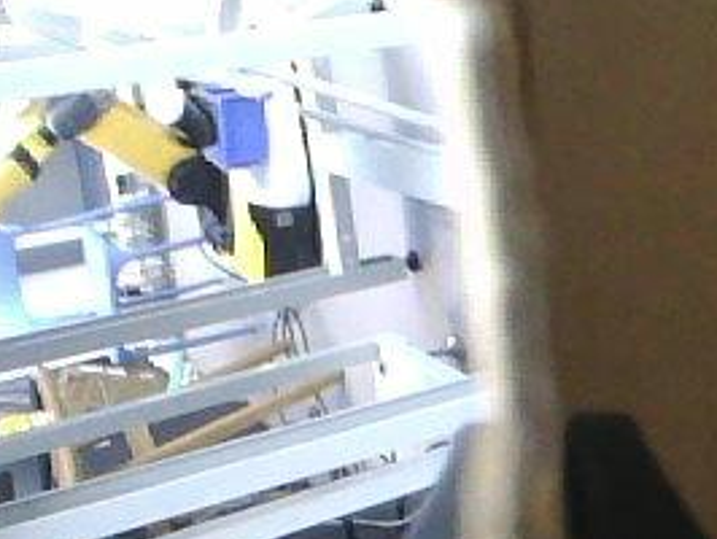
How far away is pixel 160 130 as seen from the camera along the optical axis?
3514mm

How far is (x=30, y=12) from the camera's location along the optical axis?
2.444 m

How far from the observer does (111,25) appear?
2.259 meters

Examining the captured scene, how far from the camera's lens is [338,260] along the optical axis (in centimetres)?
318.9

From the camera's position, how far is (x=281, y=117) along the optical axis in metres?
2.781

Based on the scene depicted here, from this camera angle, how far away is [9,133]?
3.532 metres

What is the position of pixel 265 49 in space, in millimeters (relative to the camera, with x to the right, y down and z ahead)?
(-131, -312, 1902)

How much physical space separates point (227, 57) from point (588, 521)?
5.913ft

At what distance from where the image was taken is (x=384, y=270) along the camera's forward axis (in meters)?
3.203

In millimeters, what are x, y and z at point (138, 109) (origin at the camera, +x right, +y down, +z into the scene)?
(-564, -420, 3550)

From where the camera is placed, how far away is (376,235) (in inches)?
128.57

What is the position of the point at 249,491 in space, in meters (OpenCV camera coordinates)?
(-0.154, 0.321, 2.014)

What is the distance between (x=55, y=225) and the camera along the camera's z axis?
14.769 ft
